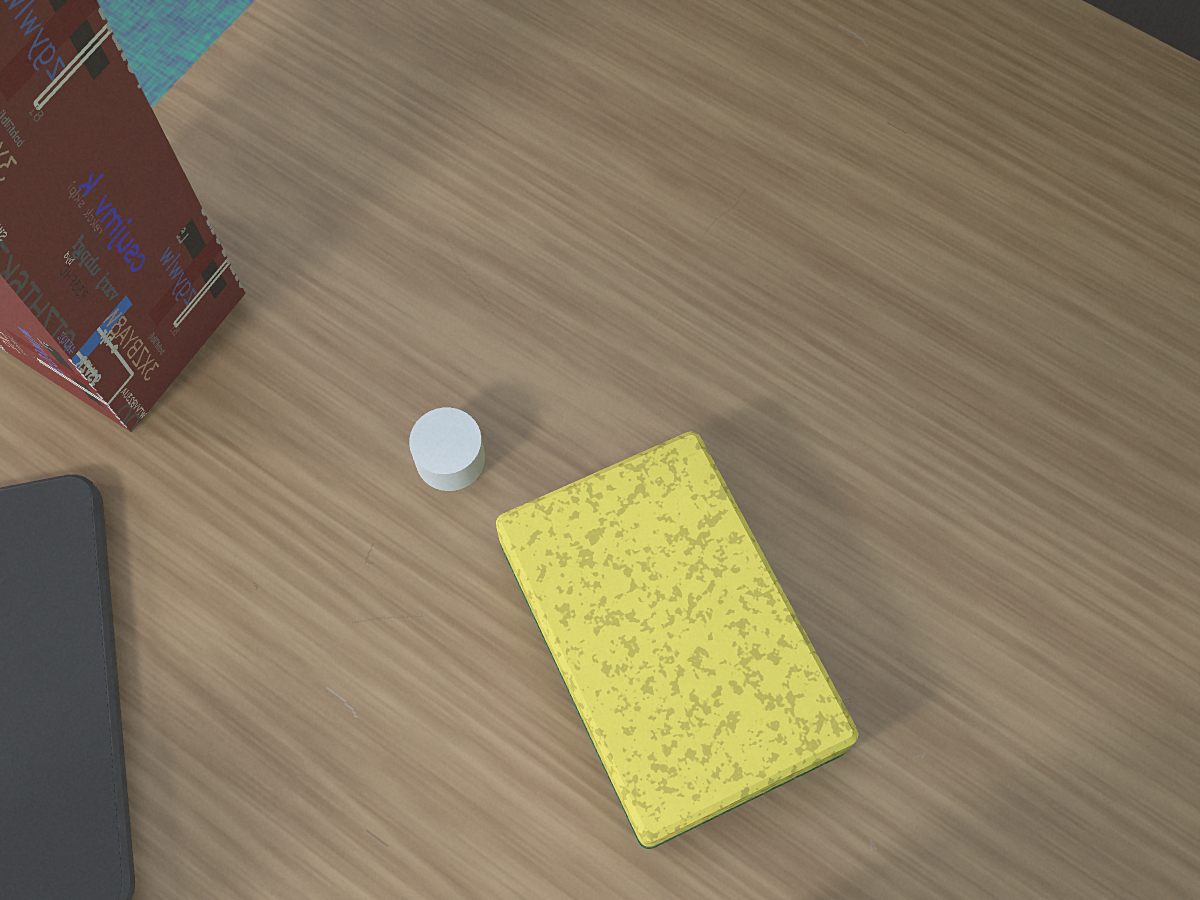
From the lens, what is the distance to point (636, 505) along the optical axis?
46.1 cm

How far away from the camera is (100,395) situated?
1.536 ft

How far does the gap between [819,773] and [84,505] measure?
25.9 cm

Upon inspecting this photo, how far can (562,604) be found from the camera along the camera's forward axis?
449 mm

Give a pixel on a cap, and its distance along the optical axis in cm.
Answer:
(447, 449), 47.8 cm

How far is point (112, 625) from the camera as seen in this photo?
47.1 centimetres

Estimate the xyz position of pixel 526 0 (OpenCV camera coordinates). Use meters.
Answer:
(-0.029, -0.178, 0.566)

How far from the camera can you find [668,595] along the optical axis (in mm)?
450

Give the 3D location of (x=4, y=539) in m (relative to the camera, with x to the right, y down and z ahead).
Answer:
(-0.199, 0.030, 0.476)

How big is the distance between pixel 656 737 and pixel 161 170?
228 millimetres

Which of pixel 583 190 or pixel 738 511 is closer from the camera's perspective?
pixel 738 511

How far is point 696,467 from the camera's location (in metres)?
0.466

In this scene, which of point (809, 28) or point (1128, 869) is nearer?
point (1128, 869)

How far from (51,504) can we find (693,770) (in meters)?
0.232

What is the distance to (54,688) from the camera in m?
0.458

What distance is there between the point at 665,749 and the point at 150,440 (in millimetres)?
211

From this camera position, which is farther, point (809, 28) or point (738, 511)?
point (809, 28)

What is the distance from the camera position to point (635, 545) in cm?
45.6
